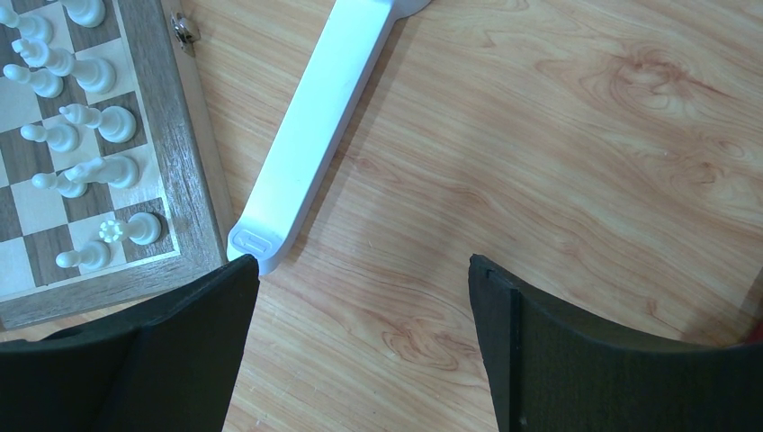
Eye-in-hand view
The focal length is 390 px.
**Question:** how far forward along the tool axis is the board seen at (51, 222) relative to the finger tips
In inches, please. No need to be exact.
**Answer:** 2

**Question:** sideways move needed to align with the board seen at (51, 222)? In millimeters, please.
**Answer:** left 183

